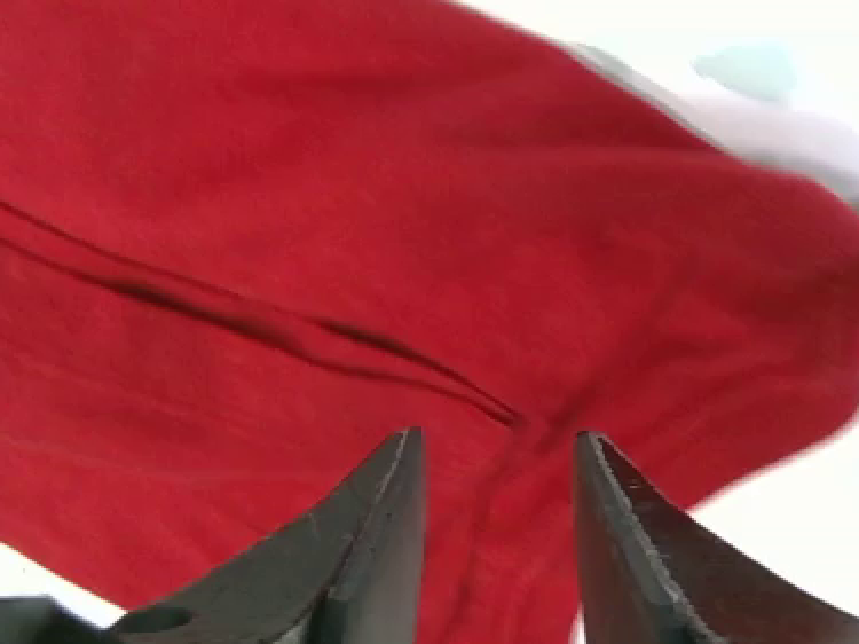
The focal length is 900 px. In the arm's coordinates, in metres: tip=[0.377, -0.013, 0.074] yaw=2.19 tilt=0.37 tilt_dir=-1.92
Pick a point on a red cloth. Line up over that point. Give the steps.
Red cloth: pixel (152, 205)
Spot straight below the gripper: (556, 280)
Offset right in the image ≈ -0.096 m
Offset up in the image ≈ 0.010 m
Image right, in the arm's axes = (cos(yaw), sin(yaw)) = (cos(2.19), sin(2.19)) = (-0.580, 0.814)
Image up, in the arm's axes = (-sin(yaw), cos(yaw)) = (-0.814, -0.580)
Move = offset right · image right + offset up · image up = -0.096 · (-0.580, 0.814) + 0.010 · (-0.814, -0.580) = (0.048, -0.084) m
Goal = tip + move = (0.377, -0.013) + (0.048, -0.084) = (0.425, -0.097) m
Distance to move = √(0.048² + (-0.084)²) = 0.097 m
Lined up before moving (within 0.02 m)? 0.097 ≥ 0.02, so no
